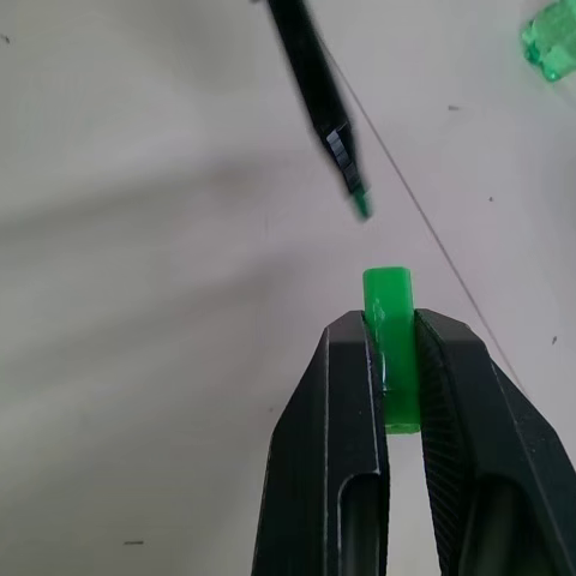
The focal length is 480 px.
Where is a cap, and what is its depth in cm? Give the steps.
Location: (390, 317)
Edge pixels: (385, 266), (401, 432)
Span in the image = sqrt((401 - 385)**2 + (432 - 266)**2) = 167 px
Real span ~ 3.3 cm
Distance from the camera = focal length * real span / span in the image = 480 * 3.3 / 167 = 9.5 cm
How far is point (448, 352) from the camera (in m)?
0.074
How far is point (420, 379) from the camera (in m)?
0.087
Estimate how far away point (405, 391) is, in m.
0.088
